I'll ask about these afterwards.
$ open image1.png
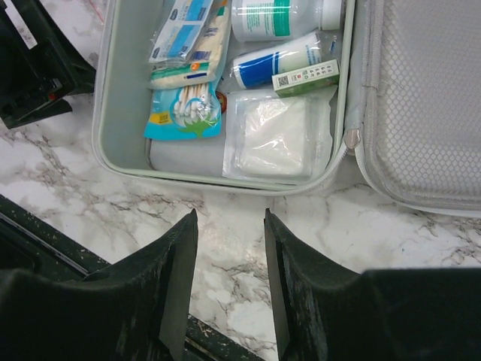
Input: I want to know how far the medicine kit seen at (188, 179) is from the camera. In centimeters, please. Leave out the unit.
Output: 24.3
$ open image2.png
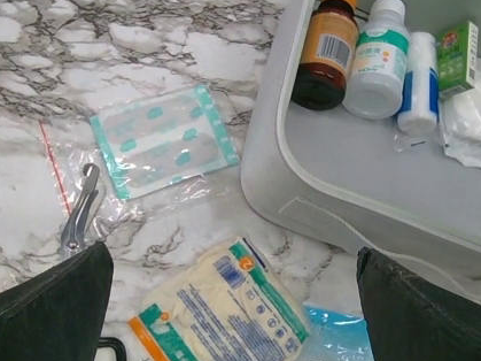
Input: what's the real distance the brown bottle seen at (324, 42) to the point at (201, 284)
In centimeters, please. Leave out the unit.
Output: 19.2
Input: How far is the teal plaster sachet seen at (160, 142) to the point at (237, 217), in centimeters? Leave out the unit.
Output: 7.7
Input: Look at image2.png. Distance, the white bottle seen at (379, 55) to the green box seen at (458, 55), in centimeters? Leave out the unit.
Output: 8.2
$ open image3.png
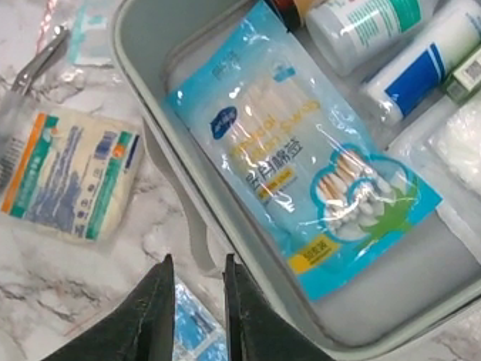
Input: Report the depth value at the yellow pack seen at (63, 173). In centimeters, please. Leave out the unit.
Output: 40.7
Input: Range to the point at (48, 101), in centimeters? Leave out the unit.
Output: 42.8
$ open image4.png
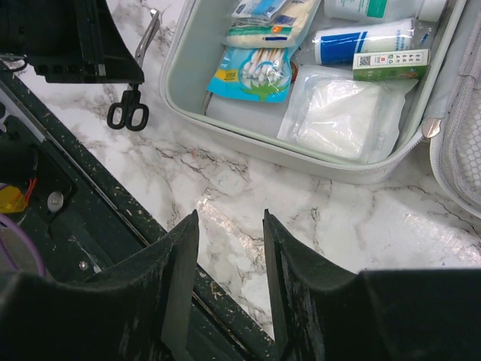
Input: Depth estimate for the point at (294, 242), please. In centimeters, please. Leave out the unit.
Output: 10.5
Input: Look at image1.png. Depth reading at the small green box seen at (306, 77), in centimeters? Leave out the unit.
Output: 25.3
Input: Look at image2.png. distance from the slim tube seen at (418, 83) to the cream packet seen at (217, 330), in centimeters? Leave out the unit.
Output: 24.4
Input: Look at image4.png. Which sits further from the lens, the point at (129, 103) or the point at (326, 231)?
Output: point at (129, 103)
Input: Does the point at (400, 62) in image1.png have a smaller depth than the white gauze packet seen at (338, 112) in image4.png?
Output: yes
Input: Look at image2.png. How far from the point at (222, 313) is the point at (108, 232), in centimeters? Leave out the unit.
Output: 9.1
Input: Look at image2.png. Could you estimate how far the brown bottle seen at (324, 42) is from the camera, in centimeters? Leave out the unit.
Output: 33.0
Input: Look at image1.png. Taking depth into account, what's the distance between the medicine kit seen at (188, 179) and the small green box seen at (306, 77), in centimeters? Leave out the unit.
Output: 13.3
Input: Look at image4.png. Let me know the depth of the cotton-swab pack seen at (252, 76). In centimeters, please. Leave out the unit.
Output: 30.0
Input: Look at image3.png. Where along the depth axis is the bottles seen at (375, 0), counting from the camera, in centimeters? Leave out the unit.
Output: 33.2
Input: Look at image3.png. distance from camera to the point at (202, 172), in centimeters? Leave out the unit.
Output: 30.5
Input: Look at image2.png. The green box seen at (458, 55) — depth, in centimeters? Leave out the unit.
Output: 37.1
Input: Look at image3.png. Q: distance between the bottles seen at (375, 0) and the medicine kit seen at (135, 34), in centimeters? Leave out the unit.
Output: 14.5
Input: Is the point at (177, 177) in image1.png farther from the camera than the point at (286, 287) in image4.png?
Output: yes
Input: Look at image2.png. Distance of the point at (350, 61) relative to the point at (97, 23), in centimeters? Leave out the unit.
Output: 19.2
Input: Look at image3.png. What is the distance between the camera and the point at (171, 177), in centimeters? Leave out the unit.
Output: 38.5
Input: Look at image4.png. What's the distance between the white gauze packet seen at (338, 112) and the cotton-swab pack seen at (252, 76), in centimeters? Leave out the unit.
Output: 9.6
